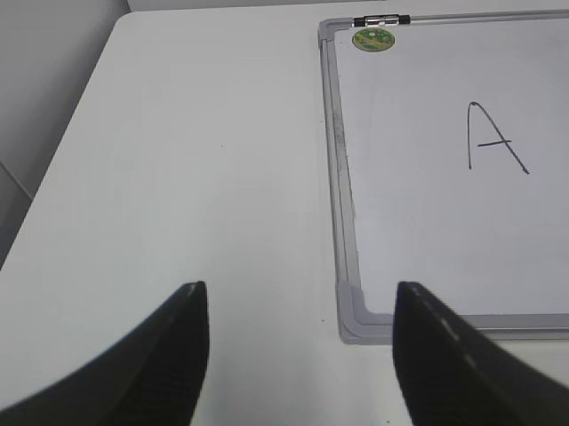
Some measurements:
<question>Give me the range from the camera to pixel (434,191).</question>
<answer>It's about 42.2 cm away.</answer>
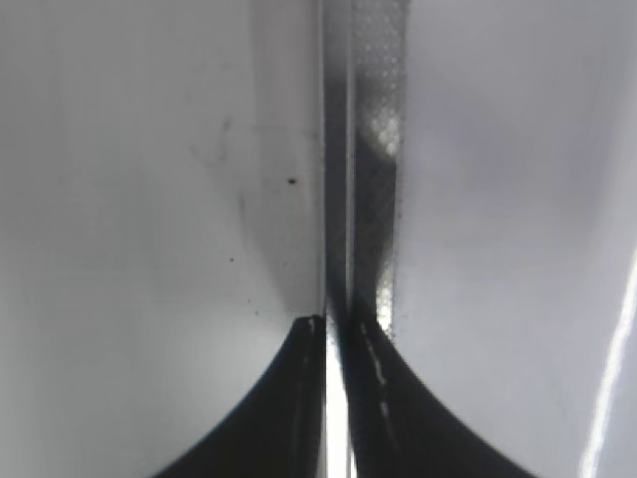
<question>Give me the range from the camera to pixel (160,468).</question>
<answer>It's about 14.8 cm away.</answer>
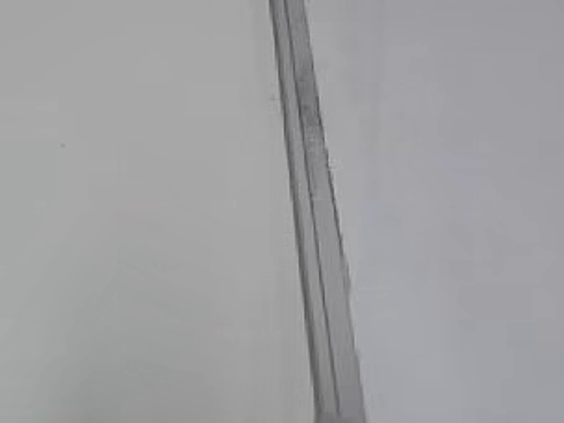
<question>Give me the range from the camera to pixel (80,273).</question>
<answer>It's about 42.3 cm away.</answer>
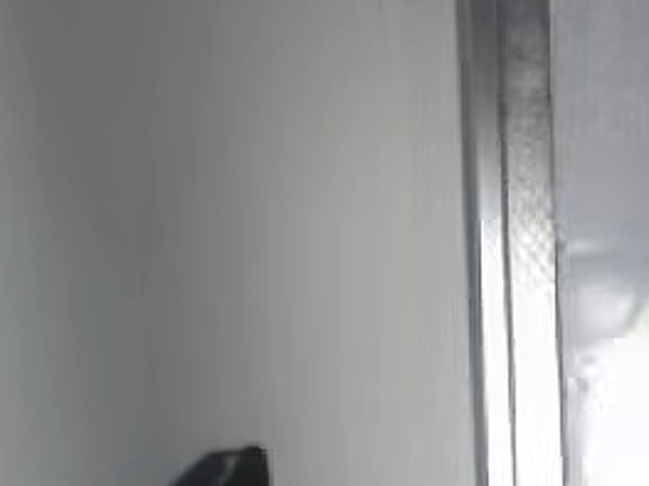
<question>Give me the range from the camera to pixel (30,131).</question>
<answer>It's about 26.4 cm away.</answer>
